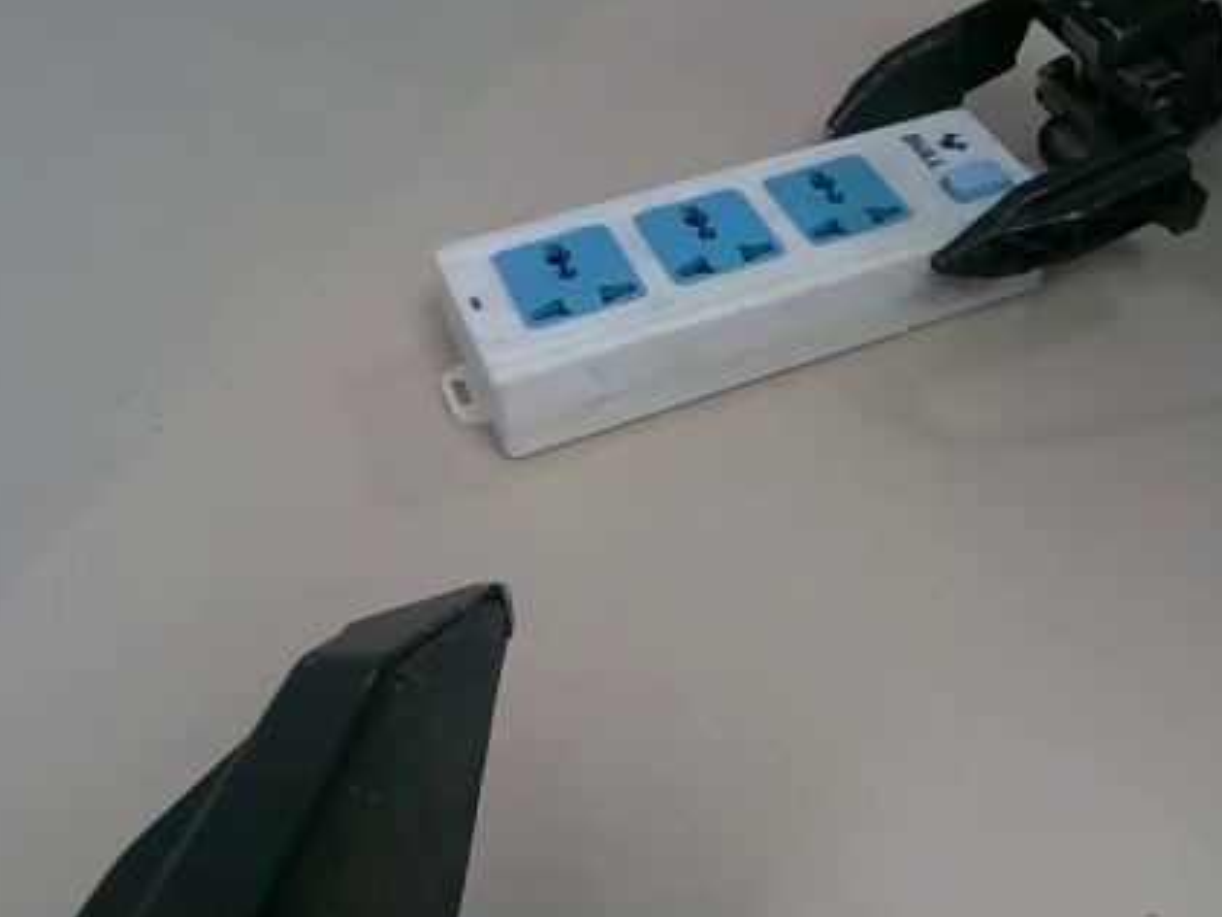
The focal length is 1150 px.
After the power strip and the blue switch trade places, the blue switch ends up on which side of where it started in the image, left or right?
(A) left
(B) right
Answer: A
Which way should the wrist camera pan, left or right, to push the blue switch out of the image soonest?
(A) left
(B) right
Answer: A
